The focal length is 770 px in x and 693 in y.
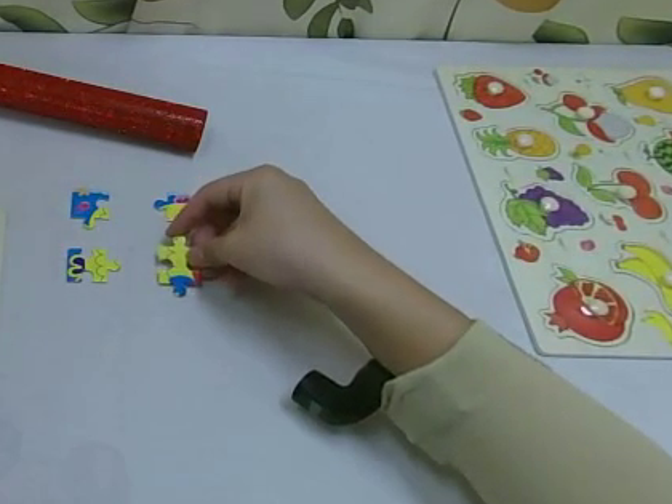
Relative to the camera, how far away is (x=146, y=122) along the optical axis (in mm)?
598

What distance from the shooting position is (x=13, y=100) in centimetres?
57.9

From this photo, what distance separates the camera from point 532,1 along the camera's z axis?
75.0 cm

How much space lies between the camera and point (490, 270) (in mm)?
649

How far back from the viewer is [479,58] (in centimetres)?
77.6

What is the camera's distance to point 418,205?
0.666 metres

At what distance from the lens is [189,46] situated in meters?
0.692

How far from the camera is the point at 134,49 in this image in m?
0.666
